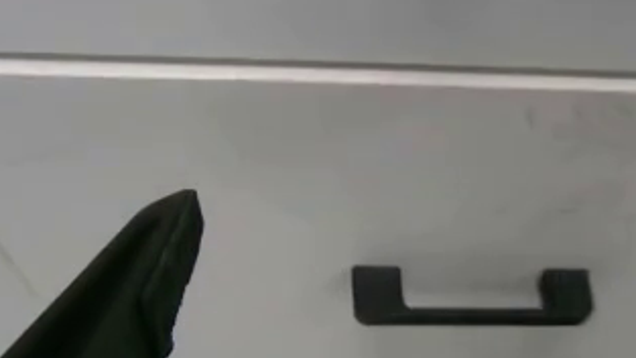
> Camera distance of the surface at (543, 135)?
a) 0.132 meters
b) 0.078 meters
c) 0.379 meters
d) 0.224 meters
d
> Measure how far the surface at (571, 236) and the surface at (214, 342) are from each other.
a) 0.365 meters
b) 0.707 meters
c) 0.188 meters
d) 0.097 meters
c
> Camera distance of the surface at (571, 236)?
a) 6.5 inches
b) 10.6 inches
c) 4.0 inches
b
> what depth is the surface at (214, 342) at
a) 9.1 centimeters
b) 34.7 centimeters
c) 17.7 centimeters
b
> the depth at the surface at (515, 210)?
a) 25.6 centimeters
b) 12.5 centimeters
a
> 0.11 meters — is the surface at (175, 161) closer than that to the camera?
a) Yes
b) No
b
